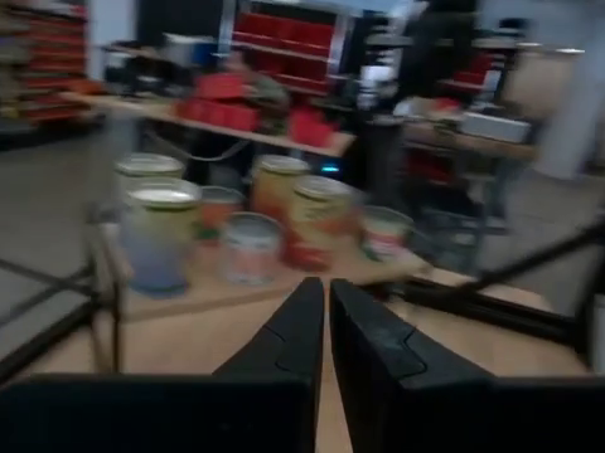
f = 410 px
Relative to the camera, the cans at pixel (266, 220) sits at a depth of 0.5 m.
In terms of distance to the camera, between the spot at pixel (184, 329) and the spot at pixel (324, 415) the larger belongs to the spot at pixel (184, 329).
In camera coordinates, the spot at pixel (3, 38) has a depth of 3.4 m.
